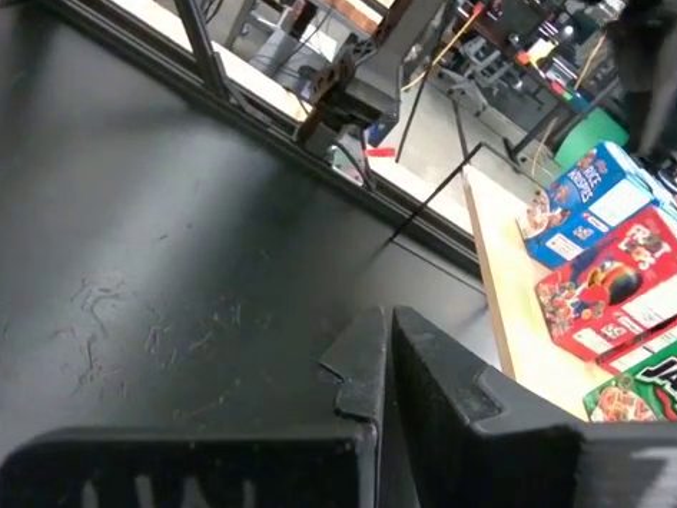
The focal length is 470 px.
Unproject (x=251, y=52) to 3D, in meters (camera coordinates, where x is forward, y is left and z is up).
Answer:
(2.554, 0.477, 1.109)

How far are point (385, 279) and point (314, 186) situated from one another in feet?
0.52

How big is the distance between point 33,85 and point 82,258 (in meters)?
0.21

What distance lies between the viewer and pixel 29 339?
0.31m

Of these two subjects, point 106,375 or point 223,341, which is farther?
point 223,341

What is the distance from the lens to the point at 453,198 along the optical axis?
774 mm

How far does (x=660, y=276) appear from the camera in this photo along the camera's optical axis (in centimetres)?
33.8

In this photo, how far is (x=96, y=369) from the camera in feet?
1.04

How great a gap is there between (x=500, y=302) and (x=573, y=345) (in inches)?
2.99

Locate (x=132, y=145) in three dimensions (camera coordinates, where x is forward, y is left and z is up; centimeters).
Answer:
(47.7, 20.9, 11.1)

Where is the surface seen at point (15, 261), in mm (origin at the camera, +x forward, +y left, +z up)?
(333, 229, -5)

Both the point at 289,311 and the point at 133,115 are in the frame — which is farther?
the point at 133,115

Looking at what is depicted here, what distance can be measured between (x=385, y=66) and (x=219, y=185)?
9.37 inches

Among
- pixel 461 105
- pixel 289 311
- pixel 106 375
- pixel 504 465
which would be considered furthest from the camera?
pixel 461 105

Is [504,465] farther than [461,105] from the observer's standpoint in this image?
No

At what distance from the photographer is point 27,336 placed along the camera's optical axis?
0.31 meters

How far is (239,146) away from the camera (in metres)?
0.58

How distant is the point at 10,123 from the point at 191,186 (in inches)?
6.30

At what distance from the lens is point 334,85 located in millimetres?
567

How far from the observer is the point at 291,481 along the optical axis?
0.115 feet

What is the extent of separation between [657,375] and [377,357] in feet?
1.05

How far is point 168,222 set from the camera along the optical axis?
0.44m

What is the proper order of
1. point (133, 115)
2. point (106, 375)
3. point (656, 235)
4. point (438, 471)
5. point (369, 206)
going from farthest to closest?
point (369, 206) > point (133, 115) > point (656, 235) > point (106, 375) > point (438, 471)
